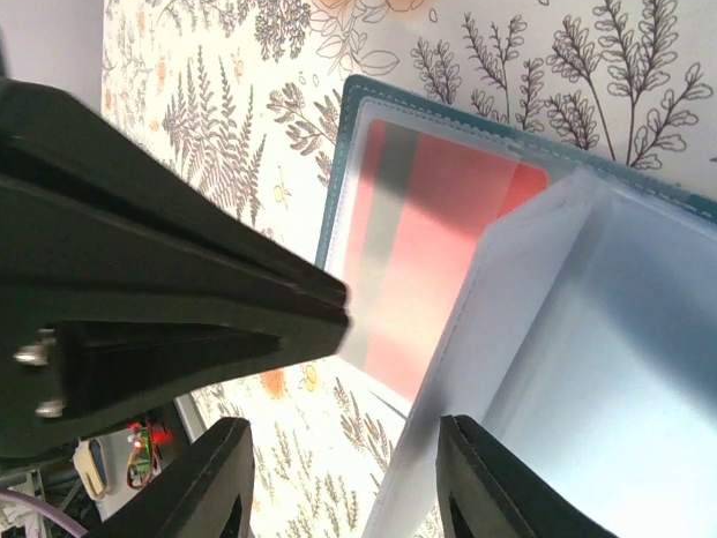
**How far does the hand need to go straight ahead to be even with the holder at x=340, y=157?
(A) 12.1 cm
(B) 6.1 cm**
A

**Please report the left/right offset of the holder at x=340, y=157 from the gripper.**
0.6 cm left

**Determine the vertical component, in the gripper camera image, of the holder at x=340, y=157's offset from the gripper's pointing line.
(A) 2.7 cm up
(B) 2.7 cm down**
A

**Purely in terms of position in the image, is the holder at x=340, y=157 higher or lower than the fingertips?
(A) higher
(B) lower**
A

